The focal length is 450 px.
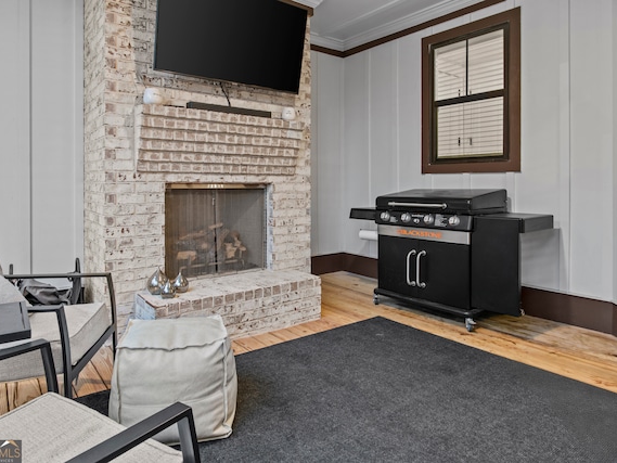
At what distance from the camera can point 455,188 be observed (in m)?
4.28

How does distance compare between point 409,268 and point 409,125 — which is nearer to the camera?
point 409,268

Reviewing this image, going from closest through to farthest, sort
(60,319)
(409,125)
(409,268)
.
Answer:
(60,319) → (409,268) → (409,125)

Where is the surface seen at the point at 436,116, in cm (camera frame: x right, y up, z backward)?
(126, 113, -445)

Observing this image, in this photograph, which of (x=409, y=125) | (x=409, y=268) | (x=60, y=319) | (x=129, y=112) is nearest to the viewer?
(x=60, y=319)

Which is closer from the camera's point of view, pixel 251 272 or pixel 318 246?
pixel 251 272

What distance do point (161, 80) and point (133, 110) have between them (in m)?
0.32

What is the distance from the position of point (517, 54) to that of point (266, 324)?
3.00 metres

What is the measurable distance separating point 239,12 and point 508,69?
2.27m

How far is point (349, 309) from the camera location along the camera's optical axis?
3946mm

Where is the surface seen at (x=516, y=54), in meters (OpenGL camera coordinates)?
(1.72, 1.46, -3.76)

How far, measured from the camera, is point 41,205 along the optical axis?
338 centimetres

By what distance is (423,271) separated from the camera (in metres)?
3.71

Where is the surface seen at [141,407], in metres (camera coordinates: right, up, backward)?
(-0.68, -0.71, -1.81)

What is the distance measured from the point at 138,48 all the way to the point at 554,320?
12.3 feet

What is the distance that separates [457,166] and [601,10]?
155cm

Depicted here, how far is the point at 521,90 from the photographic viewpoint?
375 cm

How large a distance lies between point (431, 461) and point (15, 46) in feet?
12.2

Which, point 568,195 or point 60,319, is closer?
point 60,319

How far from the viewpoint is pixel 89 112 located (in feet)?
11.0

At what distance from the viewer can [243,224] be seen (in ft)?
12.8

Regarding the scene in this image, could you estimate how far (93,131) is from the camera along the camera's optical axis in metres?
3.26

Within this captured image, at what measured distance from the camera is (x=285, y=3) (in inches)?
145
